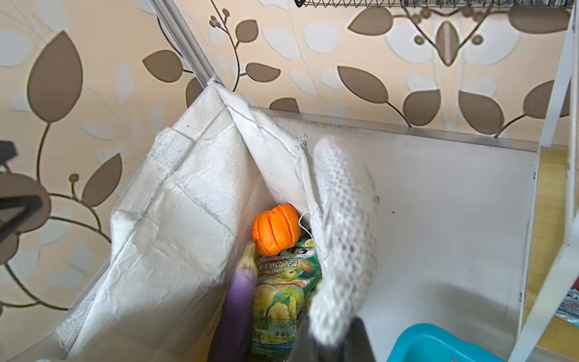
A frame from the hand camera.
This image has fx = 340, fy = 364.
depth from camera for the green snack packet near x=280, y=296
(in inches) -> Close to 17.4 inches.
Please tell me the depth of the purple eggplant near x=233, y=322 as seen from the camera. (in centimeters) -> Roughly 43.1 centimeters.
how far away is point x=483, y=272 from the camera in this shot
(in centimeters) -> It's 45.5 centimeters away.
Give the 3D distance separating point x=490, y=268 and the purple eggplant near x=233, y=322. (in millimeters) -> Close to 342 millimeters.
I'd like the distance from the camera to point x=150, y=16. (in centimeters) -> Maybe 76.4 centimeters.
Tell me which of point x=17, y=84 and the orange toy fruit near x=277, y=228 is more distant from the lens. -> I think point x=17, y=84.
